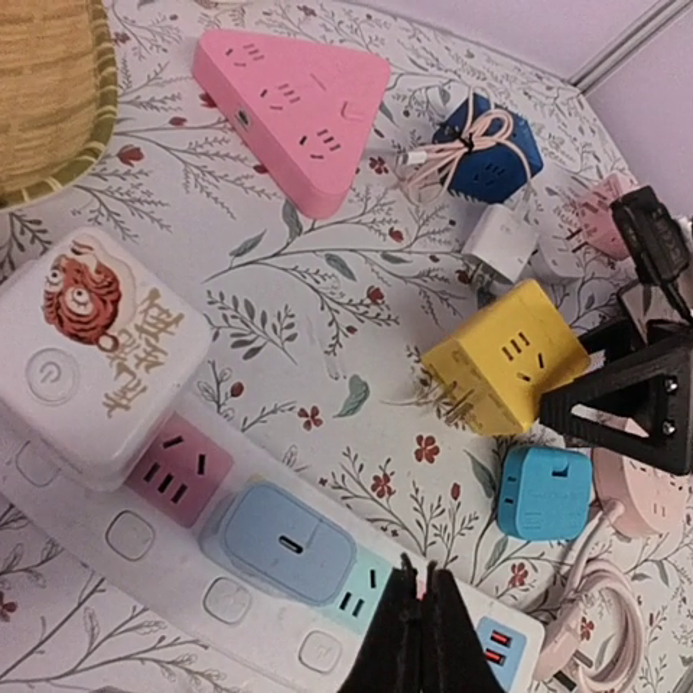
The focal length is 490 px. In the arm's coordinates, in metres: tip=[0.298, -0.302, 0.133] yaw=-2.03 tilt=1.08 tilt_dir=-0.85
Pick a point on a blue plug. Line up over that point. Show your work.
Blue plug: pixel (545, 491)
Where the gripper would land: (316, 586)
Error right in the picture ≈ 0.157 m
Error up in the picture ≈ 0.054 m
Picture right, in the arm's axes = (cos(yaw), sin(yaw)) = (cos(-2.03), sin(-2.03)) = (-0.443, -0.896)
Picture up, in the arm's axes = (-sin(yaw), cos(yaw)) = (0.896, -0.443)
Move = error right × picture right + error up × picture up = 0.157 × (-0.443, -0.896) + 0.054 × (0.896, -0.443) = (-0.021, -0.165) m
New position = tip + move = (0.298, -0.302) + (-0.021, -0.165) = (0.277, -0.467) m
Length of the move = √((-0.021)² + (-0.165)²) = 0.166 m
Lined up before the move (within 0.02 m)? 0.166 ≥ 0.02, so no
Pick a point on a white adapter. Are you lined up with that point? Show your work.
White adapter: pixel (85, 350)
Where the gripper would land: (316, 586)
Error right in the picture ≈ -0.078 m
Error up in the picture ≈ 0.050 m
Picture right, in the arm's axes = (cos(yaw), sin(yaw)) = (cos(-2.03), sin(-2.03)) = (-0.443, -0.896)
Picture up, in the arm's axes = (-sin(yaw), cos(yaw)) = (0.896, -0.443)
Move = error right × picture right + error up × picture up = -0.078 × (-0.443, -0.896) + 0.050 × (0.896, -0.443) = (0.079, 0.048) m
New position = tip + move = (0.298, -0.302) + (0.079, 0.048) = (0.377, -0.254) m
Length of the move = √(0.079² + 0.048²) = 0.092 m
Lined up (within 0.02 m)? 0.092 ≥ 0.02, so no
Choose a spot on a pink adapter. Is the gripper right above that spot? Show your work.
Pink adapter: pixel (301, 100)
Where the gripper would land: (316, 586)
Error right in the picture ≈ -0.027 m
Error up in the picture ≈ 0.257 m
Picture right, in the arm's axes = (cos(yaw), sin(yaw)) = (cos(-2.03), sin(-2.03)) = (-0.443, -0.896)
Picture up, in the arm's axes = (-sin(yaw), cos(yaw)) = (0.896, -0.443)
Move = error right × picture right + error up × picture up = -0.027 × (-0.443, -0.896) + 0.257 × (0.896, -0.443) = (0.242, -0.090) m
New position = tip + move = (0.298, -0.302) + (0.242, -0.090) = (0.540, -0.392) m
Length of the move = √(0.242² + (-0.090)²) = 0.258 m
Lined up (within 0.02 m)? 0.258 ≥ 0.02, so no
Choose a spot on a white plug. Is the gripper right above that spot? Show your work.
White plug: pixel (500, 246)
Where the gripper would land: (316, 586)
Error right in the picture ≈ 0.128 m
Error up in the picture ≈ 0.214 m
Picture right, in the arm's axes = (cos(yaw), sin(yaw)) = (cos(-2.03), sin(-2.03)) = (-0.443, -0.896)
Picture up, in the arm's axes = (-sin(yaw), cos(yaw)) = (0.896, -0.443)
Move = error right × picture right + error up × picture up = 0.128 × (-0.443, -0.896) + 0.214 × (0.896, -0.443) = (0.135, -0.209) m
New position = tip + move = (0.298, -0.302) + (0.135, -0.209) = (0.433, -0.511) m
Length of the move = √(0.135² + (-0.209)²) = 0.249 m
Lined up (within 0.02 m)? 0.249 ≥ 0.02, so no
